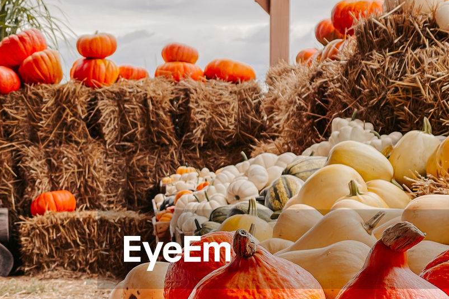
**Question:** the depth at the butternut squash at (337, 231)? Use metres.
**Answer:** roughly 1.68 m

